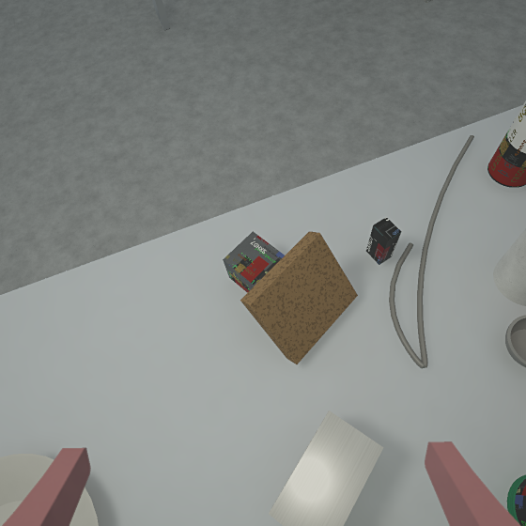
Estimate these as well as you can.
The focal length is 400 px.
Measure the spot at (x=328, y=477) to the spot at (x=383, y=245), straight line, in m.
0.23 m
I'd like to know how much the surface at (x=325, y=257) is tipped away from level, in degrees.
51 degrees
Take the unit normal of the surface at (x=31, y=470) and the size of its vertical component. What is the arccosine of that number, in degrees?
22 degrees
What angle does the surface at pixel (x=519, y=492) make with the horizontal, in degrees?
90 degrees
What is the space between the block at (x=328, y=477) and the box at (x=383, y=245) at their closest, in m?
0.18 m
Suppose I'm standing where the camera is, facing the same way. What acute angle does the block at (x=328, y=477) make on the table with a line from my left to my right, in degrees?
55 degrees
